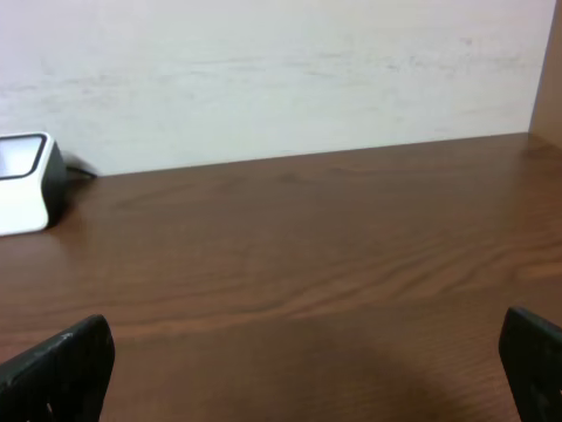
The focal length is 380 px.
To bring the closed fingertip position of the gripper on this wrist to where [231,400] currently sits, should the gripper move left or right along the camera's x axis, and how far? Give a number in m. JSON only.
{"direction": "left", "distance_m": 0.038}

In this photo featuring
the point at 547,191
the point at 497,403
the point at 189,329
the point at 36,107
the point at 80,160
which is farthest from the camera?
the point at 80,160

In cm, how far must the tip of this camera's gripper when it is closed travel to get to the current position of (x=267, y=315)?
23.9

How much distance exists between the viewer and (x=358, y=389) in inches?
10.26

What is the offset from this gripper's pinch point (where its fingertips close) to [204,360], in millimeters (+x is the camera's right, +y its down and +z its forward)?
(-63, 79, 197)

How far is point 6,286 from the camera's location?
0.384m

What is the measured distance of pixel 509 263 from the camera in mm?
364

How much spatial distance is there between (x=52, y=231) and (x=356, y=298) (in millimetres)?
370

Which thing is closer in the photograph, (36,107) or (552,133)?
(36,107)

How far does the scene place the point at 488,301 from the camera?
0.322 meters

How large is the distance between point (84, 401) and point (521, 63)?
2.395 ft

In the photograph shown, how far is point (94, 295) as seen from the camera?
0.363 metres

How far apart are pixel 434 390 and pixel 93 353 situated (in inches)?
9.51

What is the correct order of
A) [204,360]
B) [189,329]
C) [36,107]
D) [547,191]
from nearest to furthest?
1. [204,360]
2. [189,329]
3. [547,191]
4. [36,107]

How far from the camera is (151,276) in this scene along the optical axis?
38.2 cm

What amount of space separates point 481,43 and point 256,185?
1.362ft

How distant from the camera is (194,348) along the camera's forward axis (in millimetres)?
302

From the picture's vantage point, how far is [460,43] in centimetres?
56.9

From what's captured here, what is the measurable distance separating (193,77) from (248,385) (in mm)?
428

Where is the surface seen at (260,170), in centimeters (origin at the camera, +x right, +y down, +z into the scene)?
(-3.0, -6.2, 58.1)

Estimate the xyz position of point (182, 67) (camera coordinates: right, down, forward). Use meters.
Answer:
(-0.138, -0.201, 0.537)

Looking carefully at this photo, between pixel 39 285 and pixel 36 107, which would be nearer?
pixel 39 285

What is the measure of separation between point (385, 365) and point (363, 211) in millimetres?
220

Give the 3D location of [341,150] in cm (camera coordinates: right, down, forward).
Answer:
(10.1, -10.1, 63.1)

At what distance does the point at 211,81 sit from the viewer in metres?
0.550

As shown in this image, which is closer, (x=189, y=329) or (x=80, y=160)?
(x=189, y=329)

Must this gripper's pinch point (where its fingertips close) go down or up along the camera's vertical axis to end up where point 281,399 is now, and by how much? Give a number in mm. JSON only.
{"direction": "down", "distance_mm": 94}
